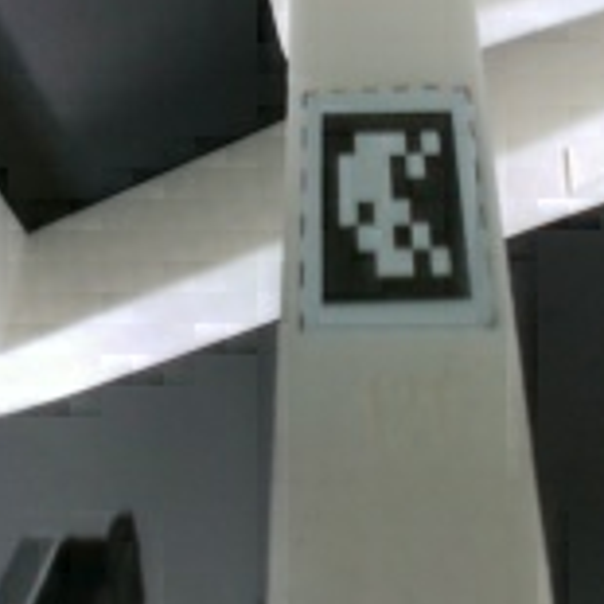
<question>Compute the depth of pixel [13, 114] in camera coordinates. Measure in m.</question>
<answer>0.21 m.</answer>
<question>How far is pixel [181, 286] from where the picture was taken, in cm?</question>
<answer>20 cm.</answer>
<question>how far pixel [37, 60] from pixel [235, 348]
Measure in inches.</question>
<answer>4 in.</answer>
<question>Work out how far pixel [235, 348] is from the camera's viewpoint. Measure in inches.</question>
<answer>10 in.</answer>
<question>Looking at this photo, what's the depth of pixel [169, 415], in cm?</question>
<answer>29 cm.</answer>
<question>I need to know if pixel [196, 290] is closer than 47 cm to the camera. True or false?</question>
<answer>True.</answer>
